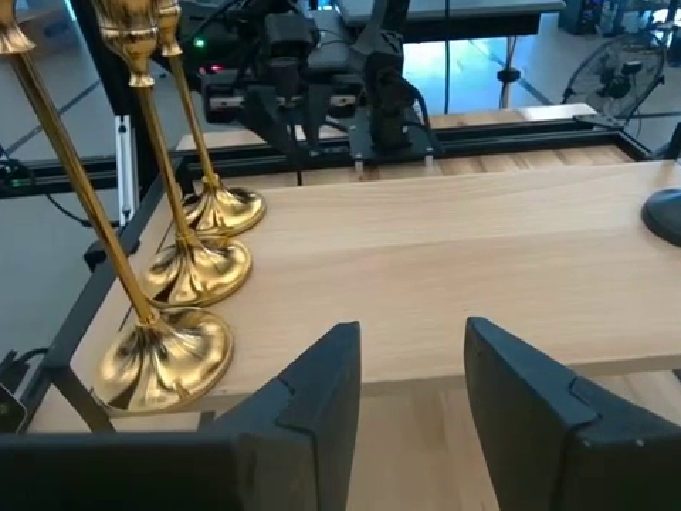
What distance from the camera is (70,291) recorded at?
5.982 ft

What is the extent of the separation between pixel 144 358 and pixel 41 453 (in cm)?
20.5

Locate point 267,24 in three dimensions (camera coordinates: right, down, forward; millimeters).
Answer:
(-78, -247, 499)

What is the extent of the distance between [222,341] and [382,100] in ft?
1.645

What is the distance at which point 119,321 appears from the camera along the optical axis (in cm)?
24.6

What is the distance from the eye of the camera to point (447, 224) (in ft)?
1.046

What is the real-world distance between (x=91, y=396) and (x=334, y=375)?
19.2 cm

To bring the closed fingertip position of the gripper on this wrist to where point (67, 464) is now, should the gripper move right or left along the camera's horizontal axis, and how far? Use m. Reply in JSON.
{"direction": "left", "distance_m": 0.039}

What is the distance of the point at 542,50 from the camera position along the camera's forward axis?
3678mm

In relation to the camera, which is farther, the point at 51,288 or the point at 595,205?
the point at 51,288

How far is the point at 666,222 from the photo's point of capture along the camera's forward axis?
0.283 metres

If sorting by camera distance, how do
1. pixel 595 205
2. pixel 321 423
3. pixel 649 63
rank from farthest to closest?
pixel 649 63, pixel 595 205, pixel 321 423

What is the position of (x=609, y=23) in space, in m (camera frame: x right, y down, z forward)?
(2.464, -2.128, 4.018)

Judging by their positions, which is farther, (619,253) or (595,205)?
(595,205)

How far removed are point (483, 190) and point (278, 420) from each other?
0.321 meters

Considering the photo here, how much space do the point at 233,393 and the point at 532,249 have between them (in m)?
0.201

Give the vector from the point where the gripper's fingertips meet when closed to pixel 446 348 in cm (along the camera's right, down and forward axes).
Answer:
(3.6, 2.9, 12.5)

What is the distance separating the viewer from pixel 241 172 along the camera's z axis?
71.5 centimetres

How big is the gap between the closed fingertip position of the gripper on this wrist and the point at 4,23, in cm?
14.7

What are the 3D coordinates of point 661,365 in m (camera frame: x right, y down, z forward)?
(0.160, 0.055, 0.216)

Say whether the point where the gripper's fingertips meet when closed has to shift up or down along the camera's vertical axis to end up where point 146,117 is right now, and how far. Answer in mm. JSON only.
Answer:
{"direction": "up", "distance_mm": 85}

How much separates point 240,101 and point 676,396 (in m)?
0.508

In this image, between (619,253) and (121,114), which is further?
(121,114)

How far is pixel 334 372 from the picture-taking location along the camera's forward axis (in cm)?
7.5

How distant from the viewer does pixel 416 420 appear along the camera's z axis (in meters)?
0.363

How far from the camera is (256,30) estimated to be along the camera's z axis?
531 millimetres

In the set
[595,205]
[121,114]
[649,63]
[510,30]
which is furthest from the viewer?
[649,63]
